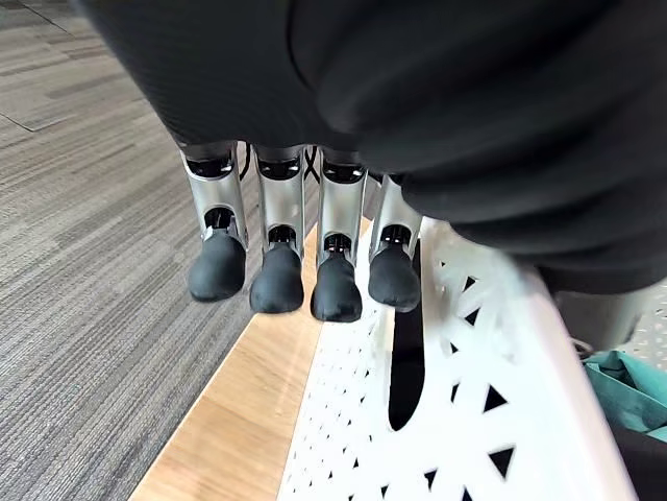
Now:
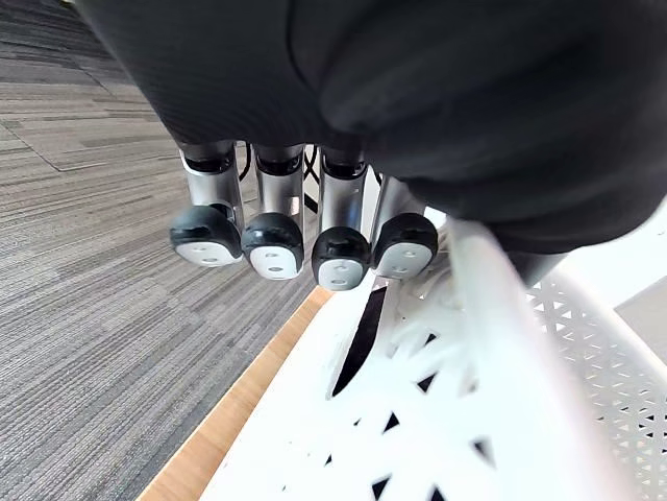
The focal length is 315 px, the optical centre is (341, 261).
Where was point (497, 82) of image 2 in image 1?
on the gripper
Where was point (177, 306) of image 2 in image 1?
[184, 260]
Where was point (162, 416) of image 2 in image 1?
[190, 368]
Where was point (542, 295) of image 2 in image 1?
hidden
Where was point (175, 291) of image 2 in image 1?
[179, 245]
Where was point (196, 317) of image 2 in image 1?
hidden
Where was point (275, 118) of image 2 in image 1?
on the gripper
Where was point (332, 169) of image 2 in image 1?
on the gripper
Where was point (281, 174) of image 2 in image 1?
on the gripper
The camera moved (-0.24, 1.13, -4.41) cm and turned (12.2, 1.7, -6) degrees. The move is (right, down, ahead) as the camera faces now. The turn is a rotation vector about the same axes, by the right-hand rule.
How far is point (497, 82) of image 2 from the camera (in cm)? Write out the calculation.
Match in image 1: it moves with the camera, so can't triangulate
Depth ≈ 4.4 cm
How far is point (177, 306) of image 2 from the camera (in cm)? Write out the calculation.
Match in image 1: (184, 260)
Lens distortion: small
With the camera's turn undone = (184, 260) rotated by (-12.2, -1.7, 6) degrees = (167, 311)
Disparity in x = 167 − 177 = -10 px
Pixels from centre = 167 − 341 = -174 px
Depth = (focal length × move right − pixels from centre × move ahead) ÷ disparity = (315 × (-0.24) − (-174) × (-4.41)) ÷ (-10) = (-75.6 − 767.34) ÷ (-10) = -842.94 ÷ (-10) = 84.3 cm
